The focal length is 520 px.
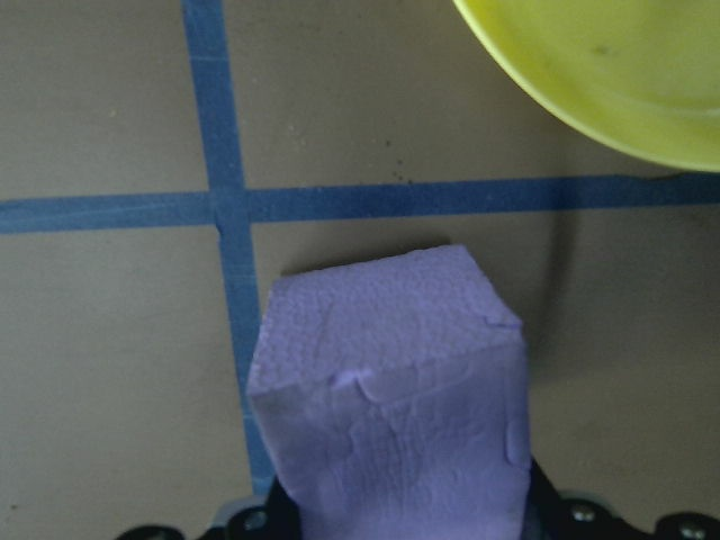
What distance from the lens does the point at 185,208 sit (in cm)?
16.3

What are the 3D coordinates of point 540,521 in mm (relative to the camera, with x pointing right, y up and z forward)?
(38, -55, 113)

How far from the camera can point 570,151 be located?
0.533 ft

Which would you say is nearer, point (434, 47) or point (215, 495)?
point (434, 47)

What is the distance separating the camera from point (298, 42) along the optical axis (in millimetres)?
146

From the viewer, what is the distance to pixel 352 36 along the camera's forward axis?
0.147 metres

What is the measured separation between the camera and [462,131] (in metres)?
0.158

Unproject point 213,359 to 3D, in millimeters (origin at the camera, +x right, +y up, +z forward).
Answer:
(-54, -32, 184)

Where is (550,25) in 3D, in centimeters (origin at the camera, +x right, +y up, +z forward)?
(5.0, 6.6, 14.1)

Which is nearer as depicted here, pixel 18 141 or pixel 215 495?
pixel 18 141

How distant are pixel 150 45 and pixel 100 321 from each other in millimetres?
91

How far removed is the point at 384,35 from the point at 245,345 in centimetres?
11.0

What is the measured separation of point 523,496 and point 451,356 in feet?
0.134

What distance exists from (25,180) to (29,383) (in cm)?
7.4

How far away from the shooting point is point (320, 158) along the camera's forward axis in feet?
0.522

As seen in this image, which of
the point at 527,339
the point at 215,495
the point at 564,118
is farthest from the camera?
the point at 215,495

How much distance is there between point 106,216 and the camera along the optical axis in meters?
0.162

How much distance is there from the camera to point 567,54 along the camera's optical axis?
0.144 metres

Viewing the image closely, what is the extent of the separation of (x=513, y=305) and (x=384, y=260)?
0.052m

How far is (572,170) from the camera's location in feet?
0.540

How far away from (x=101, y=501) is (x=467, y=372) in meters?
0.172

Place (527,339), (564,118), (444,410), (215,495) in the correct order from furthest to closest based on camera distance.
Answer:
(215,495) → (527,339) → (564,118) → (444,410)

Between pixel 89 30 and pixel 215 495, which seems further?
pixel 215 495
